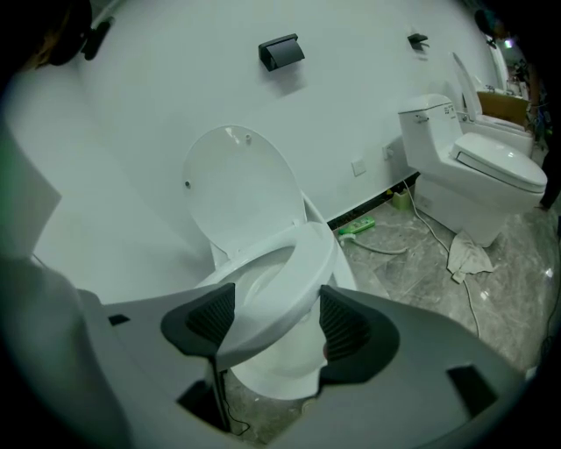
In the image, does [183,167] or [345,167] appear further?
[345,167]

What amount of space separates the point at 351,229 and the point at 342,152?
0.486 m

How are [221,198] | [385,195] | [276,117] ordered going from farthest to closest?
1. [385,195]
2. [276,117]
3. [221,198]

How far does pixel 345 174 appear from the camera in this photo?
732 mm

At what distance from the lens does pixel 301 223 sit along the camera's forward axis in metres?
0.422

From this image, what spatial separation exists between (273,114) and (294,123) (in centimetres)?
10.8

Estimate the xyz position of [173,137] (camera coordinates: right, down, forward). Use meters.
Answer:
(-0.570, -0.445, 0.515)

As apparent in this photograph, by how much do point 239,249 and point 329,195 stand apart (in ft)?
2.021

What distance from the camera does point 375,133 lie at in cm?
60.6

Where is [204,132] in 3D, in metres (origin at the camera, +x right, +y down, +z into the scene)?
(-0.382, -0.444, 0.539)

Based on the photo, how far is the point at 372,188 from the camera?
791mm

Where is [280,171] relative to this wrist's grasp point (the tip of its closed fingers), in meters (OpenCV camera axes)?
(0.005, -0.197, 0.263)

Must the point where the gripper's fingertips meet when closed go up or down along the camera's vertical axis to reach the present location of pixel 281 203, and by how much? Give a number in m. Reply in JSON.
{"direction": "up", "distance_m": 0.107}

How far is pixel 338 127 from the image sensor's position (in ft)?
1.932

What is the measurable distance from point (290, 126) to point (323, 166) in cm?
27.5

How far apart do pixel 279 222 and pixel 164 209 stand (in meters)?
0.830

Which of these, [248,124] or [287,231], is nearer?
[287,231]

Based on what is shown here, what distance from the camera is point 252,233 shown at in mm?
450

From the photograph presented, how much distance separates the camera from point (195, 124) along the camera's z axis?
507 mm

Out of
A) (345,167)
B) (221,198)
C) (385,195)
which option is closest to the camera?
(221,198)

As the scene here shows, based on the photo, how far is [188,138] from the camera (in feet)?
1.767

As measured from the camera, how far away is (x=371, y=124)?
22.78 inches

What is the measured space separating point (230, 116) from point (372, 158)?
849 mm

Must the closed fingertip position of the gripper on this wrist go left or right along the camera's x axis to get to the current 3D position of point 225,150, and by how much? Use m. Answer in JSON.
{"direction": "left", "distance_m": 0.157}

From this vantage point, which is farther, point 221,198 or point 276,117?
point 276,117

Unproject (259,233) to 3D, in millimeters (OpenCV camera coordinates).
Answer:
(-71, 44, 449)

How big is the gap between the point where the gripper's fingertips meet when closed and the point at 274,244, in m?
0.311
